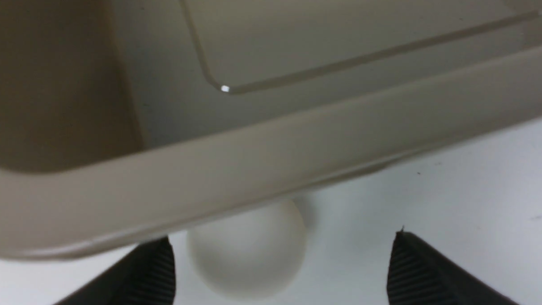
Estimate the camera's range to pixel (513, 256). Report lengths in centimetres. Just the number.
16
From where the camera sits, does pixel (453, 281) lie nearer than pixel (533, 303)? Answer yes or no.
Yes.
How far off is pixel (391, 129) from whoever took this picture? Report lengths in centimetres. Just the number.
8
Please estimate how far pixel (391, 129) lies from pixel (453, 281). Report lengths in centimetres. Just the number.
4
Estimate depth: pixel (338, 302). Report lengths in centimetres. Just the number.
15
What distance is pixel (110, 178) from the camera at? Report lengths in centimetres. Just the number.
7
